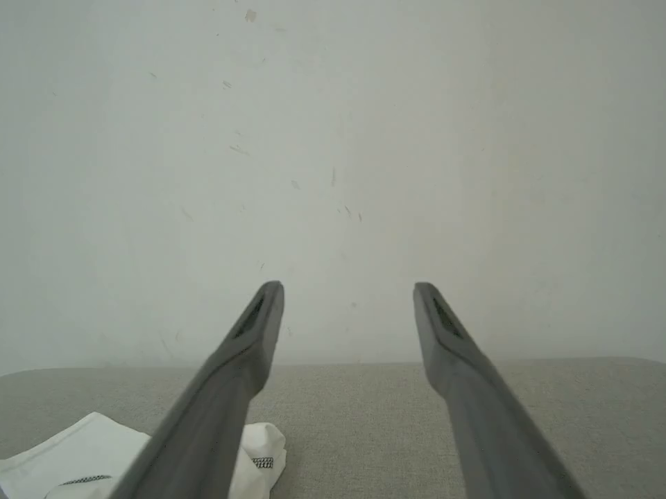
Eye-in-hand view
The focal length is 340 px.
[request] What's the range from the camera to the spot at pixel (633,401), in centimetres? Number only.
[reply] 33.8
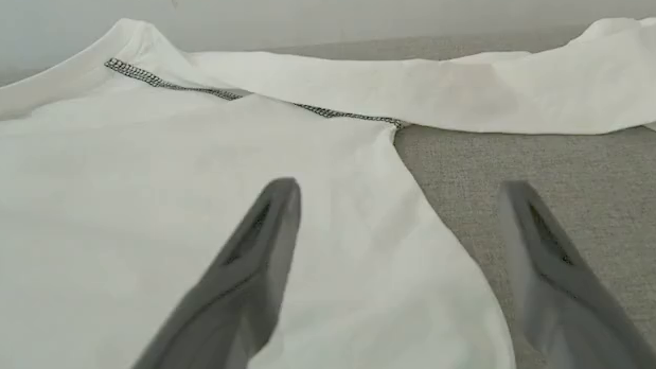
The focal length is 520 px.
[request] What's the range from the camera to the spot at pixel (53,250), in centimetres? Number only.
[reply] 25.5
